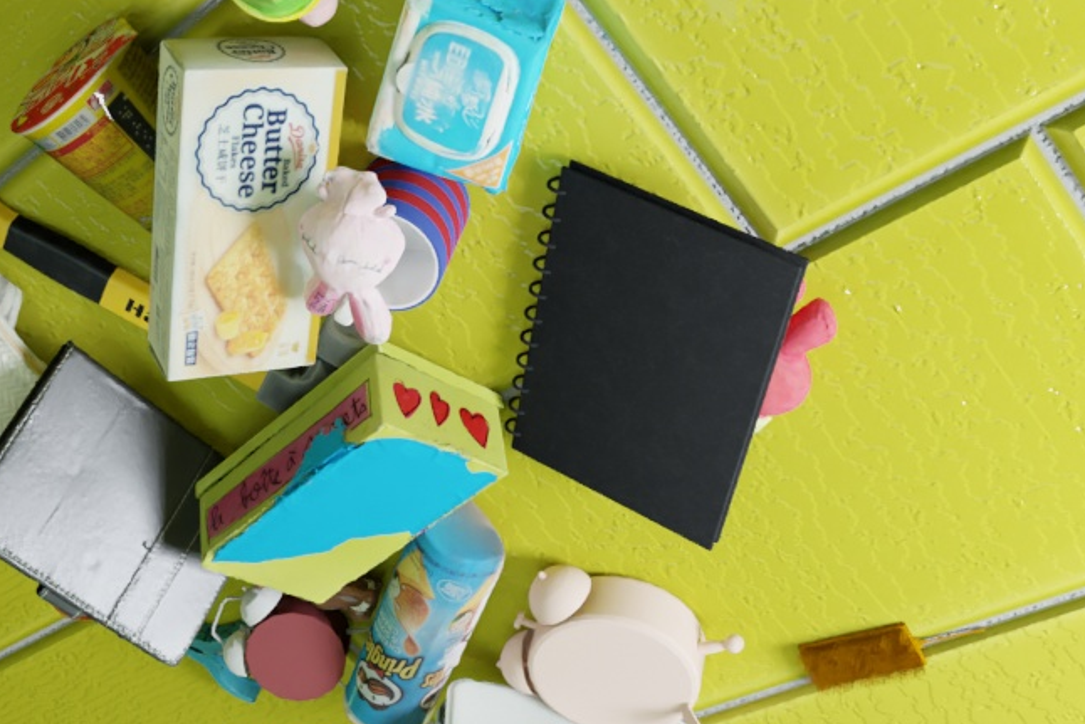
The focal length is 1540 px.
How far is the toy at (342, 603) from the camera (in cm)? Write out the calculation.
Opposite edges: (270, 612), (381, 586)
Actual span: about 9.2 cm
Span in pixels = sqrt((381 - 270)^2 + (612 - 586)^2) = 114 px
Depth = focal length * actual span / span in pixels = 1540 * 9.2 / 114 = 124.3 cm
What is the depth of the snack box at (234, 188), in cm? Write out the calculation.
Opposite edges: (254, 36), (239, 374)
Actual span: about 21.2 cm
Span in pixels = sqrt((254 - 239)^2 + (374 - 36)^2) = 338 px
Depth = focal length * actual span / span in pixels = 1540 * 21.2 / 338 = 96.6 cm
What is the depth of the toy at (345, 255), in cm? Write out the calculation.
Opposite edges: (367, 170), (341, 324)
Actual span: about 9.4 cm
Span in pixels = sqrt((367 - 341)^2 + (324 - 170)^2) = 156 px
Depth = focal length * actual span / span in pixels = 1540 * 9.4 / 156 = 92.8 cm
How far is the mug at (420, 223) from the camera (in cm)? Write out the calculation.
Opposite edges: (384, 158), (397, 312)
Actual span: about 9.9 cm
Span in pixels = sqrt((397 - 384)^2 + (312 - 158)^2) = 155 px
Depth = focal length * actual span / span in pixels = 1540 * 9.9 / 155 = 98.4 cm
